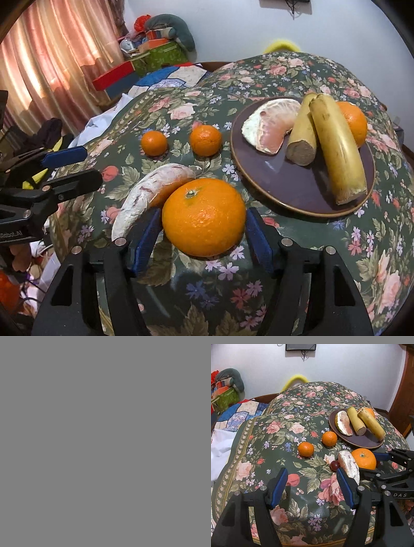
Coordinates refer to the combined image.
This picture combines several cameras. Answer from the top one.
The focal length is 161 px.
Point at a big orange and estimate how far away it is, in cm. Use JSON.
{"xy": [204, 217], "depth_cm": 9.4}
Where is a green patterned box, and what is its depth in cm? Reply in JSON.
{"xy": [165, 55], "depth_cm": 118.0}
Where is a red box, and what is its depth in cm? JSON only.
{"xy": [114, 75], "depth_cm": 77.2}
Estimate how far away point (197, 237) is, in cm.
9.2
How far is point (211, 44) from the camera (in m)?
1.174
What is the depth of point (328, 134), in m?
0.107
